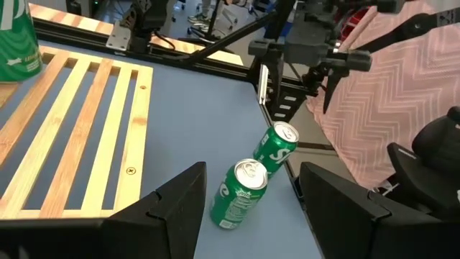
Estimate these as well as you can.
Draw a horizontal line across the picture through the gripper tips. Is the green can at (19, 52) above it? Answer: yes
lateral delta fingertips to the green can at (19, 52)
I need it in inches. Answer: 8.7 left
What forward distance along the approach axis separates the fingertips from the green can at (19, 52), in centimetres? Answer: 14.2
